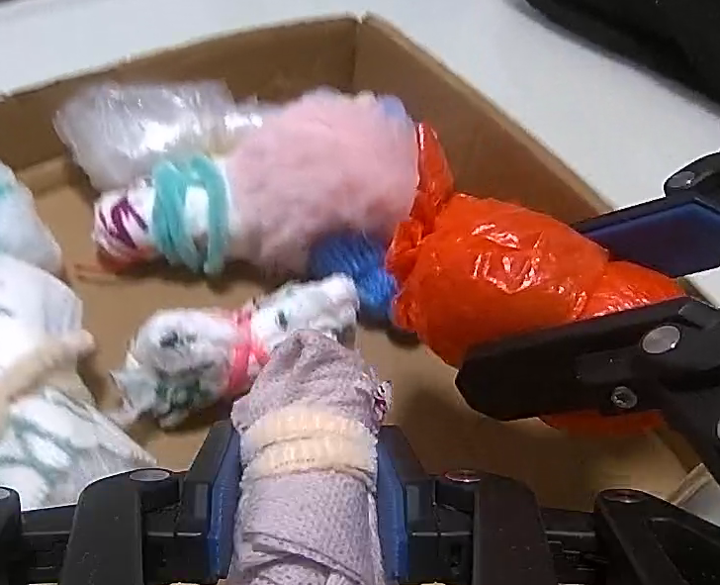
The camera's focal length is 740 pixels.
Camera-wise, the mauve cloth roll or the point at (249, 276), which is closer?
the mauve cloth roll

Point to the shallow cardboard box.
(395, 50)

